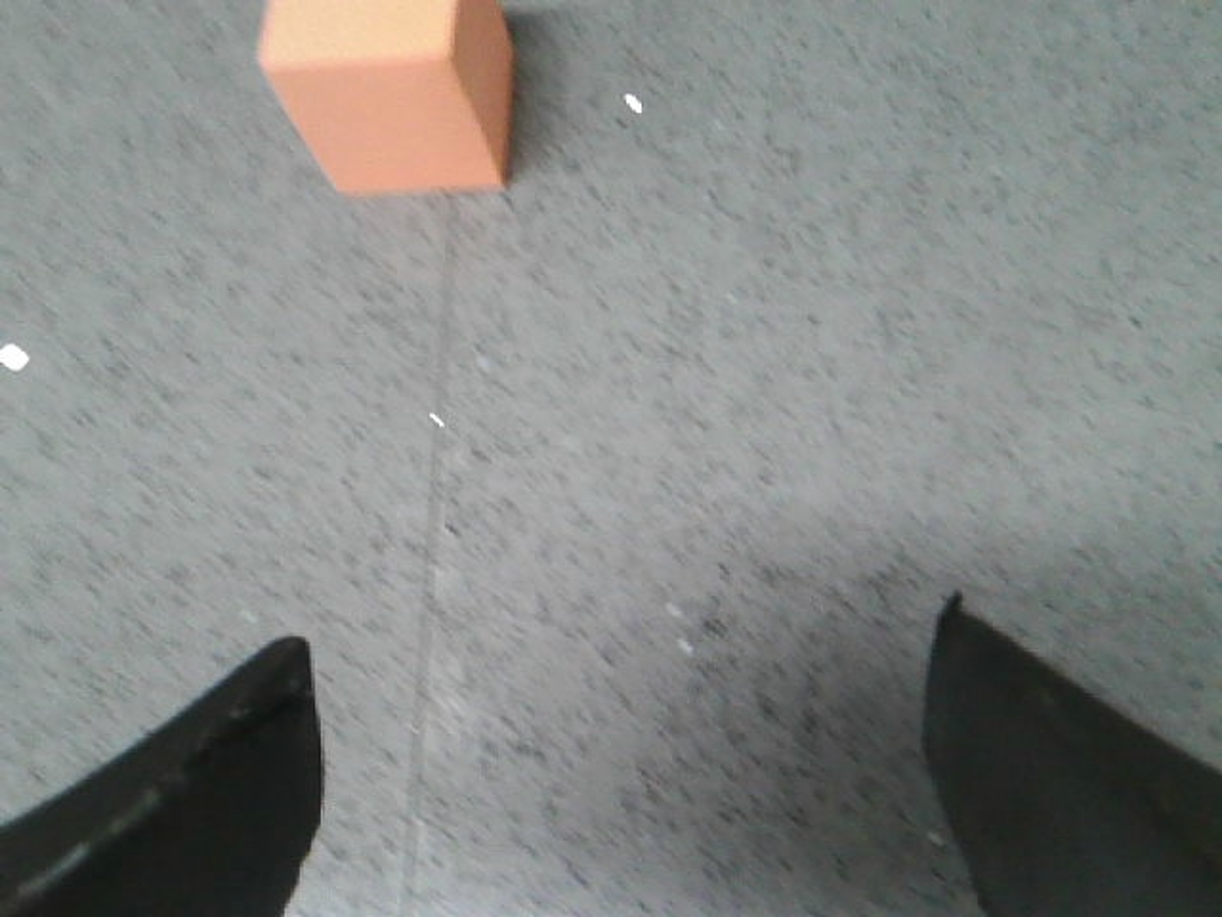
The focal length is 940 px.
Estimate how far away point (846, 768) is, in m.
0.251
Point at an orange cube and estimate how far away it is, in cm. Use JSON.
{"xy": [392, 86], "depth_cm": 28.7}
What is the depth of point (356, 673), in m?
0.274
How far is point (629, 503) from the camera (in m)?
0.284
